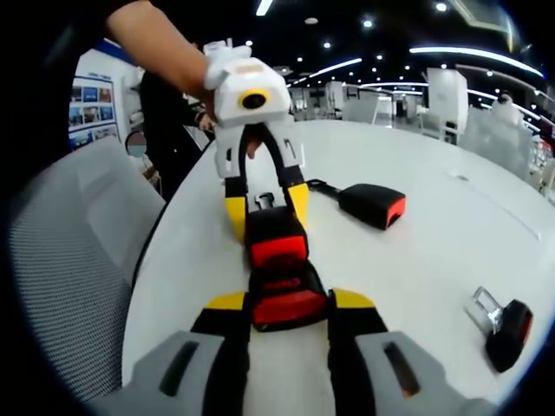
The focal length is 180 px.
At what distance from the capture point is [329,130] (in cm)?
86.5

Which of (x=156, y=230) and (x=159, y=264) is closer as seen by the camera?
(x=159, y=264)

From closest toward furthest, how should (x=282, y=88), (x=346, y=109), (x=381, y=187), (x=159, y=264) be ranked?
(x=282, y=88)
(x=159, y=264)
(x=381, y=187)
(x=346, y=109)

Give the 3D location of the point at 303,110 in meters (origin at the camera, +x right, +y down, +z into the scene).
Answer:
(0.668, -3.399, 5.382)

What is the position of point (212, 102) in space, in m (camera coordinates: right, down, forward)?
(-0.090, -0.141, 0.191)

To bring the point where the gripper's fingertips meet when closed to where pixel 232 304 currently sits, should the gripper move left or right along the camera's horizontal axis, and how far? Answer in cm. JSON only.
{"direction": "left", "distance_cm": 3.2}

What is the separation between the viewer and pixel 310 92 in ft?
17.068

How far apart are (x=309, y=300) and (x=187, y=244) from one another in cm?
16.2

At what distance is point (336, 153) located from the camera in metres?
0.452

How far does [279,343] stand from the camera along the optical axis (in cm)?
9.6

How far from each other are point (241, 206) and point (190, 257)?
80mm

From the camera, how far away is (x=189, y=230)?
0.725ft

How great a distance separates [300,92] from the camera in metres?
5.295

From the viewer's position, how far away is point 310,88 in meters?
5.152

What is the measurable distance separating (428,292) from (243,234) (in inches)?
7.15

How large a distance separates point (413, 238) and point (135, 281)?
30.8cm

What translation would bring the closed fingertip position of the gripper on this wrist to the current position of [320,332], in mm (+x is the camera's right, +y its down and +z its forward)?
(20, 17, -25)

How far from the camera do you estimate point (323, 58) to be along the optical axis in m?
3.887

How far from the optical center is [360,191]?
200 millimetres

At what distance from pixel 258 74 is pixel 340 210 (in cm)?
17.8

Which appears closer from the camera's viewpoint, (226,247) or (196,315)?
(196,315)

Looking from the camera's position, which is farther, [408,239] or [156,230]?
[156,230]

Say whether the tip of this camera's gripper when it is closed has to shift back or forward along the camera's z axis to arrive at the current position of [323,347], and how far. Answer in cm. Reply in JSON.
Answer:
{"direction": "back", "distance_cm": 3.5}

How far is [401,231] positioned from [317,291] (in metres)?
0.128

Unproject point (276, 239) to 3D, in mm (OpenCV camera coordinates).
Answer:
(-6, 20, 139)

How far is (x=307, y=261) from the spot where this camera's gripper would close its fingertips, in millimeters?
30

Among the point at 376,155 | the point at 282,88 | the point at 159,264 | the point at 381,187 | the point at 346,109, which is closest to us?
the point at 282,88
